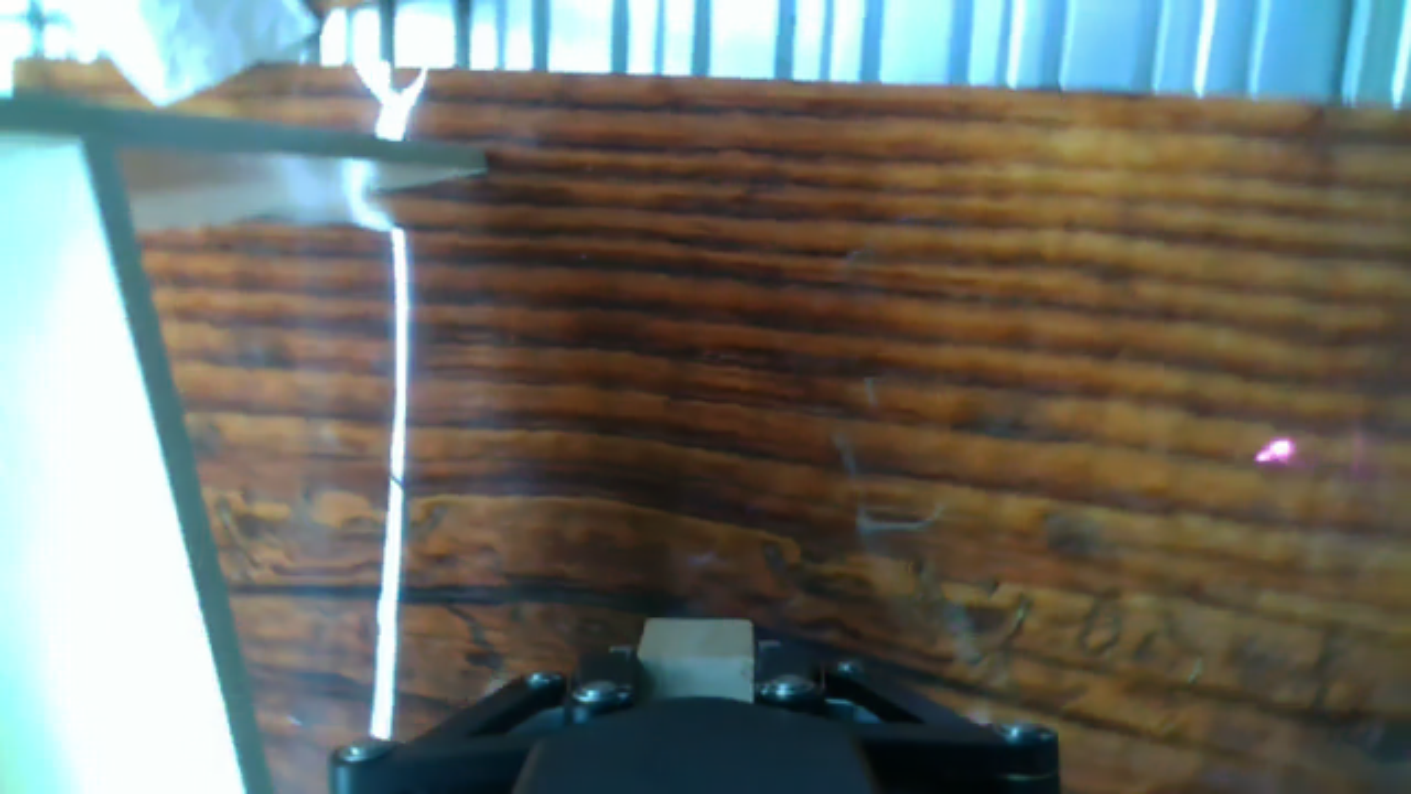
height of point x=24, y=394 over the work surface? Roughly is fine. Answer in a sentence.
Its height is 0.26 m.

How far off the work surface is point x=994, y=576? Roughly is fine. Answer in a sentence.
Its height is 0.00 m.

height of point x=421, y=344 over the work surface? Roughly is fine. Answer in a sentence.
It's 0.00 m up.

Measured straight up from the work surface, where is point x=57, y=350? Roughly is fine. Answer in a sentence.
It's 0.26 m up.

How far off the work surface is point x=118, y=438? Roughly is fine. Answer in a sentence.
Its height is 0.26 m.

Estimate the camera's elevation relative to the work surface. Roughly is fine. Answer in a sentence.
The camera is at 0.49 m.

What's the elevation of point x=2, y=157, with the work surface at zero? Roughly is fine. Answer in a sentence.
It's 0.26 m up.

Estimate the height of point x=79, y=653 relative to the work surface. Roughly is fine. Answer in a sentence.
It's 0.26 m up.

